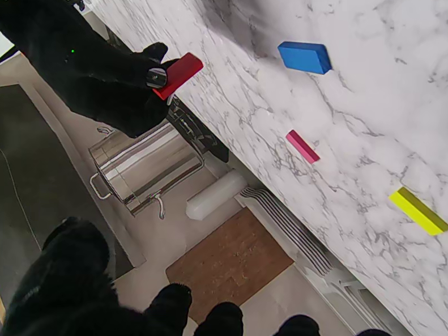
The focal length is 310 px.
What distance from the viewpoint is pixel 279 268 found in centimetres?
66.3

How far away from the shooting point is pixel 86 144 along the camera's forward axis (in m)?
0.859

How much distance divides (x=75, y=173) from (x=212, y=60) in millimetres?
579

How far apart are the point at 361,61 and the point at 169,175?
640 millimetres

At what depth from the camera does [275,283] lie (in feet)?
2.139

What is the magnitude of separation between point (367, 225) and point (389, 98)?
22.1 cm

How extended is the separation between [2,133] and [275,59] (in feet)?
3.086

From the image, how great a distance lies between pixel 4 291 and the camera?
0.672 metres

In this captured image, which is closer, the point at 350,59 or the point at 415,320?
the point at 350,59

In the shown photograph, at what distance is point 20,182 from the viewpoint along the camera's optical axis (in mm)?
805

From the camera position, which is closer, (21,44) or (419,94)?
(419,94)

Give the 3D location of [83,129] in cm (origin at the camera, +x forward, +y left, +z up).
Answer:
(88.4, 41.3, 11.1)

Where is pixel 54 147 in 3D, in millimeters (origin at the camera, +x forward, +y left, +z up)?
(858, 493, 59)

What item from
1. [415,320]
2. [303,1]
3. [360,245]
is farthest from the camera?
[415,320]

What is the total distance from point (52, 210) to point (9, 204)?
5.25 inches

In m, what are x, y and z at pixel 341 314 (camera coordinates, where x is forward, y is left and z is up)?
(0.618, -0.230, -0.289)

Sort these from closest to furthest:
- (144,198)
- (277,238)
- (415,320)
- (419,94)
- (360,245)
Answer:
(419,94) → (360,245) → (415,320) → (277,238) → (144,198)

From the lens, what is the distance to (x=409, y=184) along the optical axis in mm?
249

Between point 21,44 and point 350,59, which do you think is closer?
point 350,59

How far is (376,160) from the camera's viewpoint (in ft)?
0.870

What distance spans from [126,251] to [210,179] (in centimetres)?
26.6

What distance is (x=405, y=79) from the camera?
18.2cm

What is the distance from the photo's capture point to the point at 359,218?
0.383 meters
